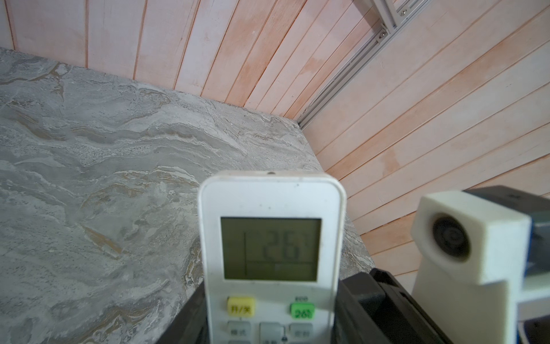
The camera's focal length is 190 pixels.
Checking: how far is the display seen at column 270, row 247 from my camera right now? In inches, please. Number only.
3.0

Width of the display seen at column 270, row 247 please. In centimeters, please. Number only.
2.5

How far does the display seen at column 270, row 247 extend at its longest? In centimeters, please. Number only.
3.8

